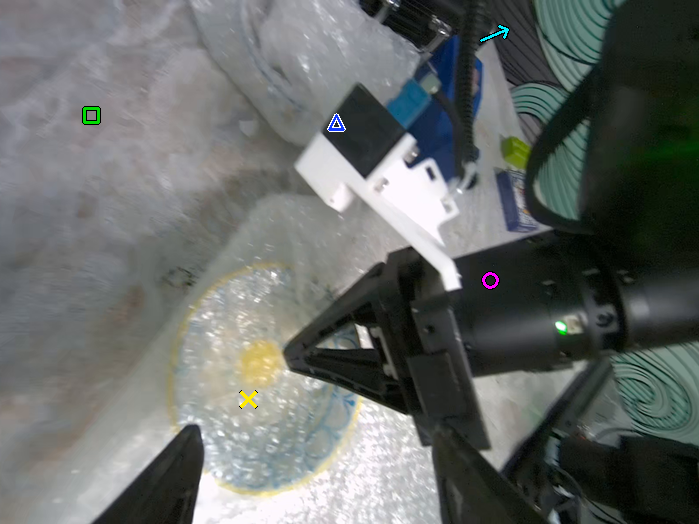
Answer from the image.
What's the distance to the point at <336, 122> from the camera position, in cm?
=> Looks like 12 cm.
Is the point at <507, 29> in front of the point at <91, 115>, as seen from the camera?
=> no
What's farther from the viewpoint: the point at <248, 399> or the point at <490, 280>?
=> Looks like the point at <248, 399>.
